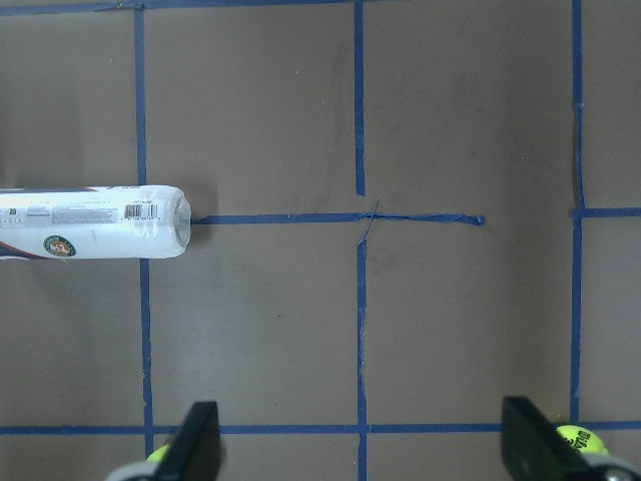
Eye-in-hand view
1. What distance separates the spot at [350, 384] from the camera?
20.5 inches
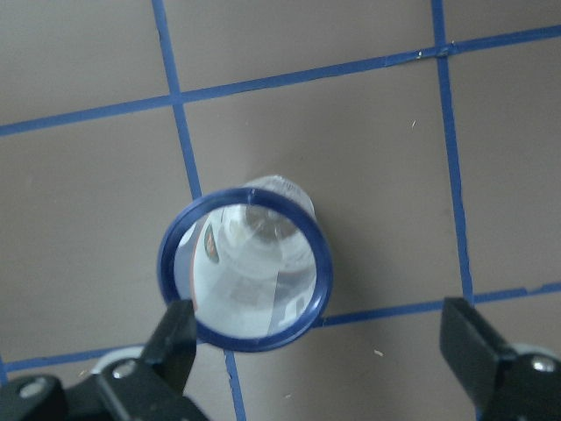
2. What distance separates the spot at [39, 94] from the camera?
14.7 inches
